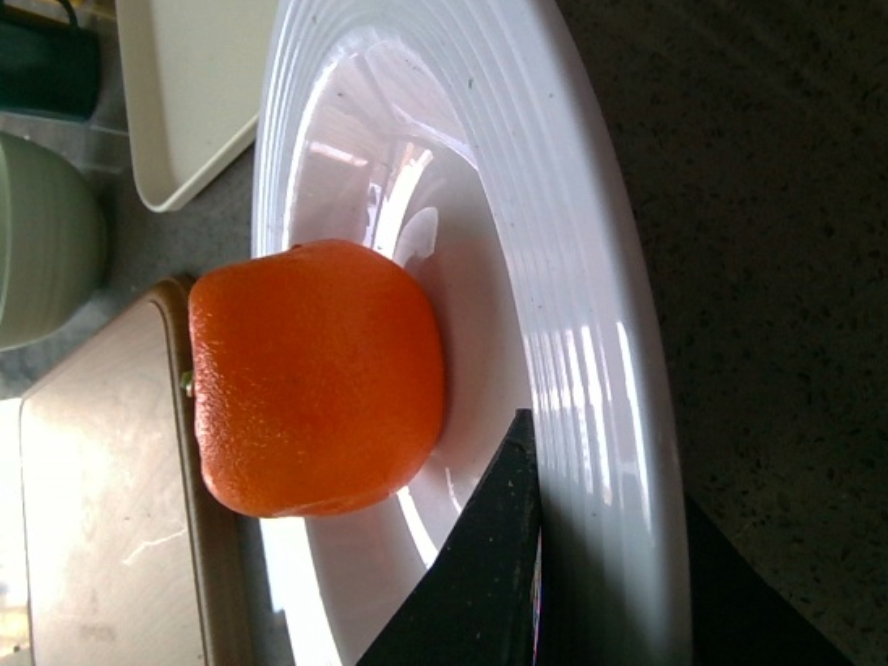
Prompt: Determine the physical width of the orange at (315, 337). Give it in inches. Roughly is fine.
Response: Looks like 2 inches.

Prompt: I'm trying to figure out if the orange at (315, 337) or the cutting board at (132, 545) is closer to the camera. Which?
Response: The orange, by the look of it.

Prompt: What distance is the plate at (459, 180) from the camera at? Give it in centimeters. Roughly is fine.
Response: It's about 16 centimeters away.

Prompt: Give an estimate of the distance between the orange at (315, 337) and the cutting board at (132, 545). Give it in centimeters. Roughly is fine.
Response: 30 centimeters

